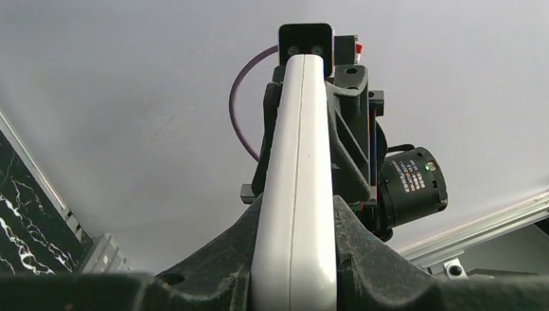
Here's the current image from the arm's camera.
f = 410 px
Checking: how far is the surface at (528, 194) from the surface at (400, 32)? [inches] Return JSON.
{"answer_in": 19.5}
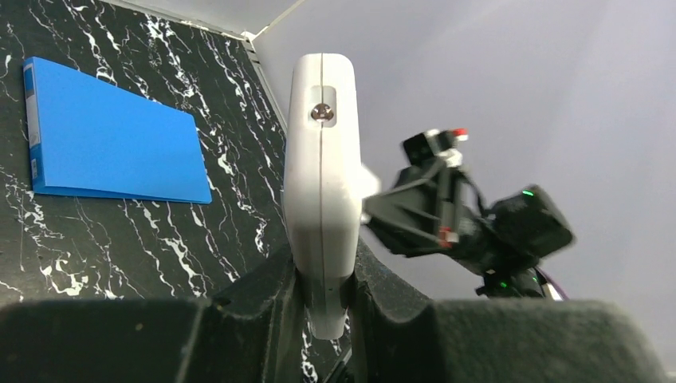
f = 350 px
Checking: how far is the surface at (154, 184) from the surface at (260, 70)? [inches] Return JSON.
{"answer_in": 20.0}
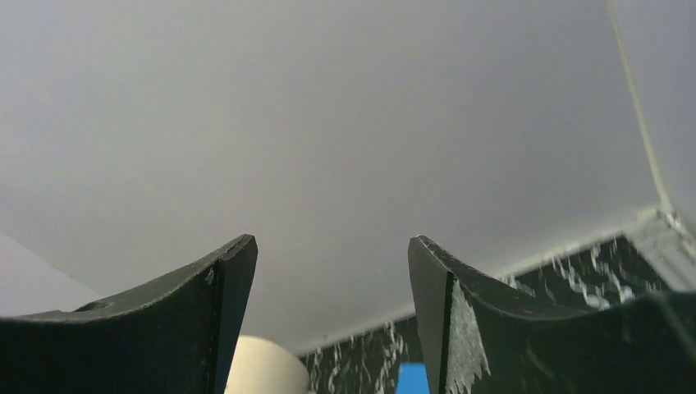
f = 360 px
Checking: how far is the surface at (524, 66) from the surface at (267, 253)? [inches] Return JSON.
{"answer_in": 24.0}
